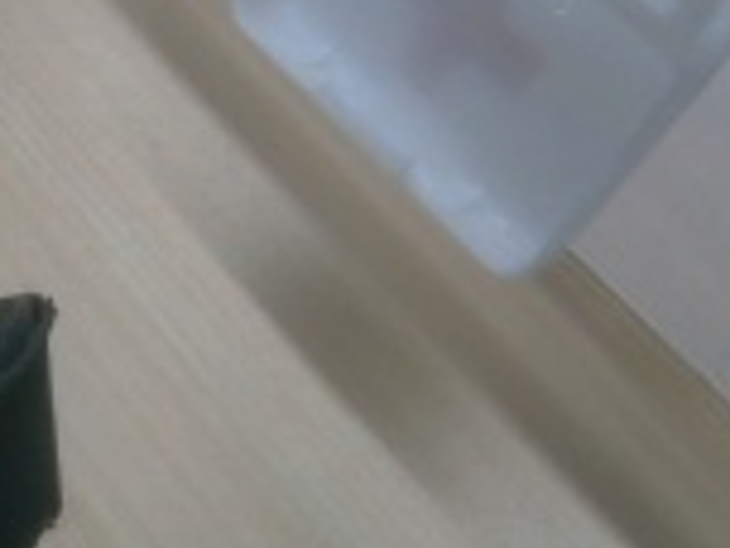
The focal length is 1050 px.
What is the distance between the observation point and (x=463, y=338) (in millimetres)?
206

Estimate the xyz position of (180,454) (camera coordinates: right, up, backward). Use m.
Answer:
(-0.034, -0.033, -0.193)

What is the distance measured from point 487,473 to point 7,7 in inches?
5.84

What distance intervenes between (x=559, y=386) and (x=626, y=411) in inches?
0.53

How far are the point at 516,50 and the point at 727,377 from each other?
8.5 cm

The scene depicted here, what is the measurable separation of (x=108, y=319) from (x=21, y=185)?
37 mm

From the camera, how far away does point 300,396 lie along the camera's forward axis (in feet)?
0.653

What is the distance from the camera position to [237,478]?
0.191 meters

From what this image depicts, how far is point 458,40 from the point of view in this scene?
15.4 cm

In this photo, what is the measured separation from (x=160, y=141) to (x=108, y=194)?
16mm

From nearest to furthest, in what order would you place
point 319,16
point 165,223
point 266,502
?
point 319,16
point 266,502
point 165,223

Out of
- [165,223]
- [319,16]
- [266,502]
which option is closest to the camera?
[319,16]

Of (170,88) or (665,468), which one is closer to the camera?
(665,468)

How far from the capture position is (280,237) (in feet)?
0.701

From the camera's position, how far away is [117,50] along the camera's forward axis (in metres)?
0.231

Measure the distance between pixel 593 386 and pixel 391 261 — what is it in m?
0.047

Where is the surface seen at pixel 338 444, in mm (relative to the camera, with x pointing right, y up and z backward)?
(-5, -32, -195)

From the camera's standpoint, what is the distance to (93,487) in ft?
0.620

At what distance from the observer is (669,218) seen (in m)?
0.184

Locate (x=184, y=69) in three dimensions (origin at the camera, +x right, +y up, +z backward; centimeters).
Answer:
(-4.0, 4.5, -23.0)

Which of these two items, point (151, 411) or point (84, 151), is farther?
point (84, 151)

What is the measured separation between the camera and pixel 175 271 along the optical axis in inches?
8.22
